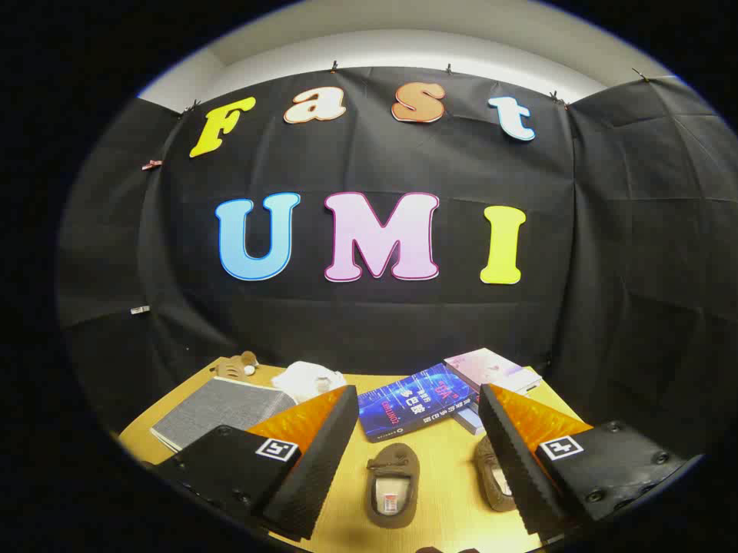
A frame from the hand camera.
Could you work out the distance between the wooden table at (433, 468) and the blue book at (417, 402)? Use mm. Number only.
184

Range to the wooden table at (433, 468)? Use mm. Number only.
340

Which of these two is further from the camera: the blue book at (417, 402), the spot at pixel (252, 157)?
spot at pixel (252, 157)

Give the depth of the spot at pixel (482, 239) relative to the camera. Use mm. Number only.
773

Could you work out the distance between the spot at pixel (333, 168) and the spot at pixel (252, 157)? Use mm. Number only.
349

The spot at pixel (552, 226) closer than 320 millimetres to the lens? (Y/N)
N.

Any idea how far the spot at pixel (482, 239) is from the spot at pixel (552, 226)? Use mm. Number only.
312

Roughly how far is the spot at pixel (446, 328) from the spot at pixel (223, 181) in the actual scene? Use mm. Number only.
1059

